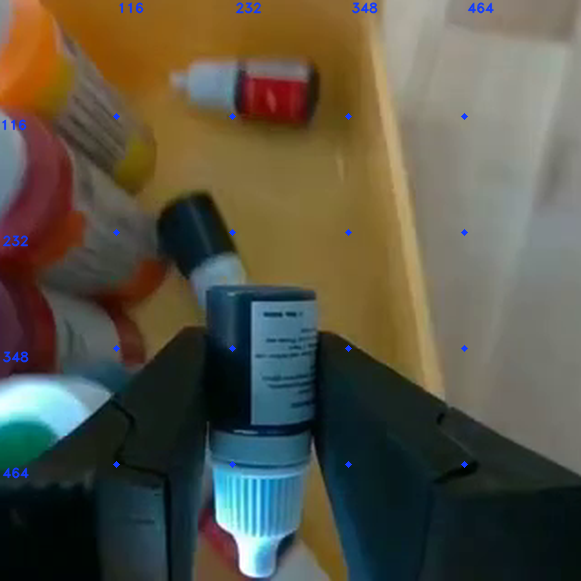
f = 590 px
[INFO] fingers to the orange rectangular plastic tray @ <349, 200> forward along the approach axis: 82 millimetres
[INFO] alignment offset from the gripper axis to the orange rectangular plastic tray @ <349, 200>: 31 millimetres right / 11 millimetres up
